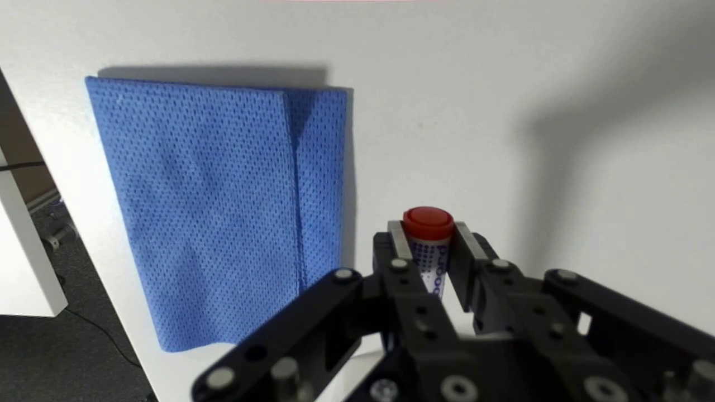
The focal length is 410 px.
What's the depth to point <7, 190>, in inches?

18.2 inches

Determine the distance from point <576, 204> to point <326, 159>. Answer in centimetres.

14.7 centimetres

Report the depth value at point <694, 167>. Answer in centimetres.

22.4 centimetres

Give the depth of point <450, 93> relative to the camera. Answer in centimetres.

21.1 centimetres

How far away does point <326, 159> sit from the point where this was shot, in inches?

8.8 inches

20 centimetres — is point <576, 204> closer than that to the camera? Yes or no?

No

